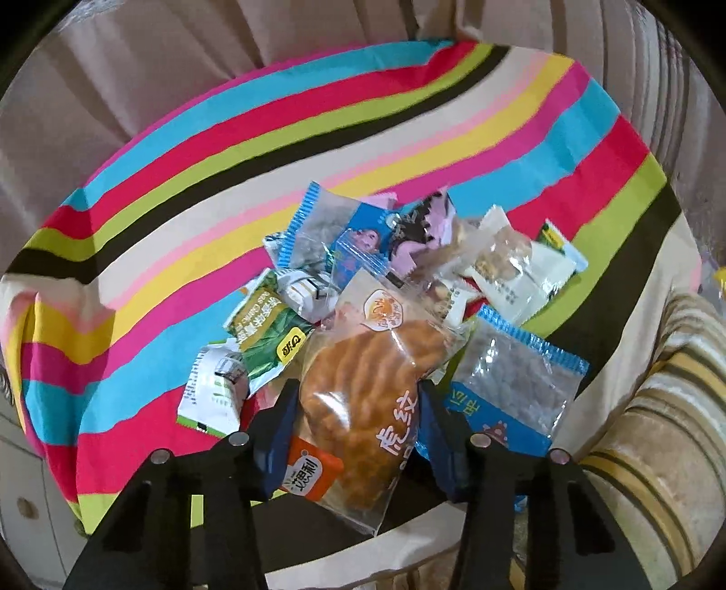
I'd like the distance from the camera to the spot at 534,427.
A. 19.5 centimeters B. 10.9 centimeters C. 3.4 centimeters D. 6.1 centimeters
B.
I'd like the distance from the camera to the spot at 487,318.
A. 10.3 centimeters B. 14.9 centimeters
B.
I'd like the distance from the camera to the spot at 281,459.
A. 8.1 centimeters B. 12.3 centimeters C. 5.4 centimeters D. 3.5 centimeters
A.
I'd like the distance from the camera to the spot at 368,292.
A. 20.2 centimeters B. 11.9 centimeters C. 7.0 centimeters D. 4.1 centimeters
B.
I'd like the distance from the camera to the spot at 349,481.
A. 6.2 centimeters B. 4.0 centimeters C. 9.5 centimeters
C.
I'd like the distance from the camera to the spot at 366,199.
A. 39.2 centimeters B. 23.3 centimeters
B.
